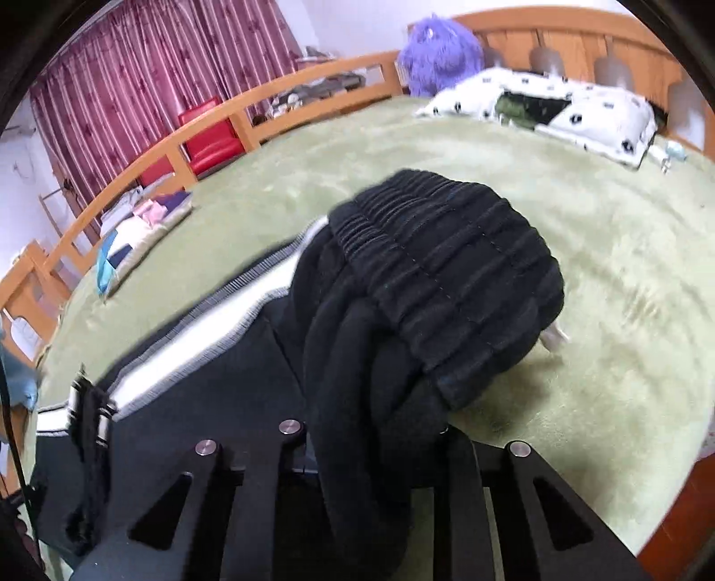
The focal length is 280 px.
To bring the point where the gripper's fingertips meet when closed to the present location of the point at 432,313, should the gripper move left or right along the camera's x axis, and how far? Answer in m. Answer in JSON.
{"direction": "right", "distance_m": 0.019}

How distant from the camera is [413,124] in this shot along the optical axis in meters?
0.585

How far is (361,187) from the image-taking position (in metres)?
0.348

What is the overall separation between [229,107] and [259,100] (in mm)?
114

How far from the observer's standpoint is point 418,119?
2.076 feet

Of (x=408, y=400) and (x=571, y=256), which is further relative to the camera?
(x=571, y=256)

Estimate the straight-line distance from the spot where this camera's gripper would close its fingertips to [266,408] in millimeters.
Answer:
58

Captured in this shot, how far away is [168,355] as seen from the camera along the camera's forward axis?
186mm

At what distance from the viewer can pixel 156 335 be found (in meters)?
0.204

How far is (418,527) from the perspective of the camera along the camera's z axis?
0.093 meters

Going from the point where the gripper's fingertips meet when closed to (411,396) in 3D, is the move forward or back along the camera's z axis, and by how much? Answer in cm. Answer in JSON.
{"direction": "back", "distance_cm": 5.3}

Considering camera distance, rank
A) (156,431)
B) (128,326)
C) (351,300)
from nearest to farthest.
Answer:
(351,300)
(156,431)
(128,326)

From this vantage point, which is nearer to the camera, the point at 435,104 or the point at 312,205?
the point at 312,205

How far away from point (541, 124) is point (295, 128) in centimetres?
87.1

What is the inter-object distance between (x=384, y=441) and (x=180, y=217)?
736 millimetres

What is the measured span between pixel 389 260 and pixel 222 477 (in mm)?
85

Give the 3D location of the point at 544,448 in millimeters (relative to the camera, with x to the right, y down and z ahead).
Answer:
(89, 70, 100)

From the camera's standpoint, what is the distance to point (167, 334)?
199 mm

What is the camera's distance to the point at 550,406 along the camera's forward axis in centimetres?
11.2

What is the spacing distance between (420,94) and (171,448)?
1.247m

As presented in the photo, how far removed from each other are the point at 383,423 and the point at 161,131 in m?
2.479

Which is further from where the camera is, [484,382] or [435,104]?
[435,104]

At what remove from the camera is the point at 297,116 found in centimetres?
86.3

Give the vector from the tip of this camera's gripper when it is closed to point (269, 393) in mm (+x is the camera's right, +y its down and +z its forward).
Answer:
(-53, 13, 13)

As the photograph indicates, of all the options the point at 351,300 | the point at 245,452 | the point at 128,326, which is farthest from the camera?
the point at 128,326

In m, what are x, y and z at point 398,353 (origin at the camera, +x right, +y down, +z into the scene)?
(0.011, 0.015, 0.081)

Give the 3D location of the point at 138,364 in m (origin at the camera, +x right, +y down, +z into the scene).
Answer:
(-0.213, 0.056, 0.195)
